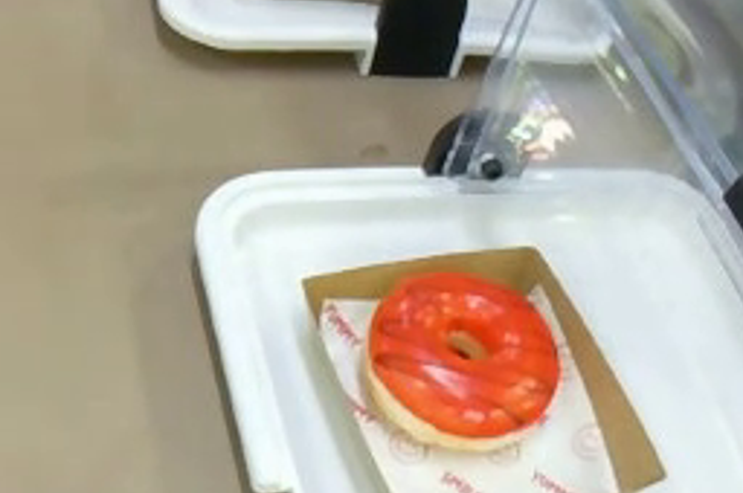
Q: I'd like to know the width of the red-glazed donut at (460,346). Measure in cm.
A: I'd put it at 9.0 cm.
